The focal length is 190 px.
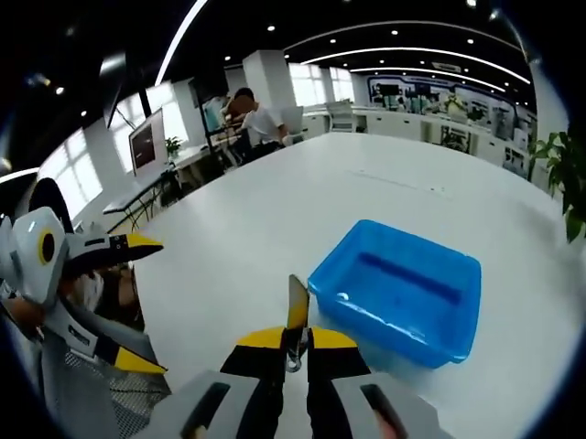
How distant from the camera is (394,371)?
0.440 feet

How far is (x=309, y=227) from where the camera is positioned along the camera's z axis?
0.342m

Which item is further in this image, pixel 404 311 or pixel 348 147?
pixel 348 147

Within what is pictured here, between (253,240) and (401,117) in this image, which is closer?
(253,240)

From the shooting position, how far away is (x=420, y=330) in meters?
0.158

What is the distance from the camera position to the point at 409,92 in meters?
3.342

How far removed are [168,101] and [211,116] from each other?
2796 millimetres

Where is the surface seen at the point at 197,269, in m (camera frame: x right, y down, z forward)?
(-0.172, 0.066, 0.303)

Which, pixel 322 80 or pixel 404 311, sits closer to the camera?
pixel 404 311

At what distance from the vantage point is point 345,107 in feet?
7.723

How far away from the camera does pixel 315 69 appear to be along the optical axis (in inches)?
161.06

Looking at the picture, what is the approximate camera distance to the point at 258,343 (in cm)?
8.0

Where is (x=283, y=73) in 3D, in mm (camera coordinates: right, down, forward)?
(-252, -3203, 2954)

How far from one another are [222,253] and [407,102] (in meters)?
5.530

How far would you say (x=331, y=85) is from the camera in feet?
15.211

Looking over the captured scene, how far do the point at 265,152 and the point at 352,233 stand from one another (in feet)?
6.726

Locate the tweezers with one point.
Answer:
(298, 306)

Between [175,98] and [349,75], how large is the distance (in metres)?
5.230
